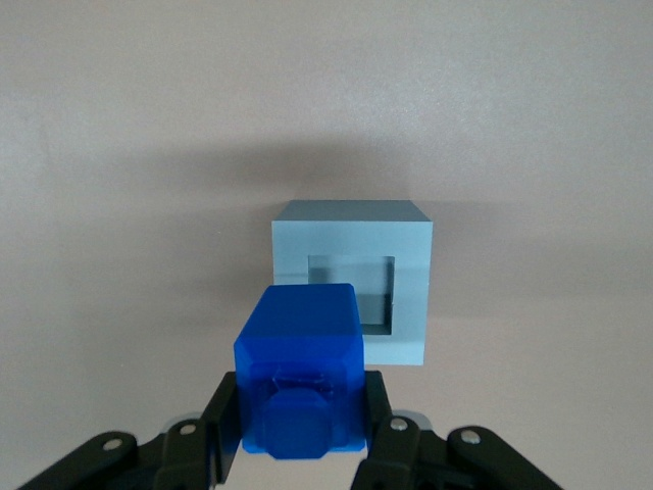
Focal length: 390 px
pixel of the small bright-blue plastic block: (x=300, y=364)
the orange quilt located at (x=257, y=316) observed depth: No orange quilt visible.
